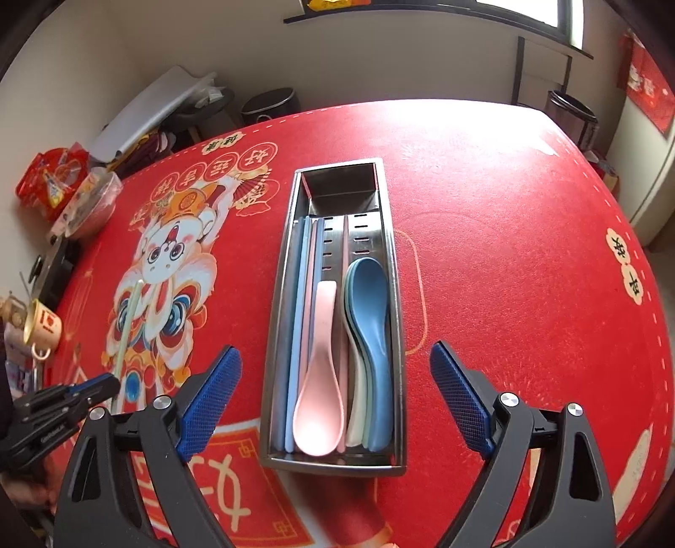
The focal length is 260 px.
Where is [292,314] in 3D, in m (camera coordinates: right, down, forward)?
(-0.033, 0.028, 0.213)

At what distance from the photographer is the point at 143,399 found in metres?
0.22

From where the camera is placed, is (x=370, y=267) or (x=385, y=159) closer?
(x=370, y=267)

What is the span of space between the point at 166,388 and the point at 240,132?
484 mm

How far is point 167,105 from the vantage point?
0.67m

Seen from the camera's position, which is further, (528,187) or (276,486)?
(528,187)

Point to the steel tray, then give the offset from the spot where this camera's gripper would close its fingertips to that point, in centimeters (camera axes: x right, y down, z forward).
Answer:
[394,269], offset (4.5, -4.4, 6.1)

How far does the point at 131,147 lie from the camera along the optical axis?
583 millimetres

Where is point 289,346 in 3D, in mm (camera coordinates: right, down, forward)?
(-34, 52, 198)

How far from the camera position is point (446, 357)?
0.320ft

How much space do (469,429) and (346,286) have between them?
5.60 inches

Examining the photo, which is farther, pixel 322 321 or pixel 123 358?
pixel 123 358

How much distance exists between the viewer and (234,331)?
0.24 metres

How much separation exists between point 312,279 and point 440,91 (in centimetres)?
120.4

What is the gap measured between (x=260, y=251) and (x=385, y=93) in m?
1.10

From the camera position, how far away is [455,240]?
238 millimetres

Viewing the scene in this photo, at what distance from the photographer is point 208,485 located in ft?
0.54

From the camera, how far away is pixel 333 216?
0.927 feet

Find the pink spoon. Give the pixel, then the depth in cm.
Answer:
(319, 379), 18.6 cm
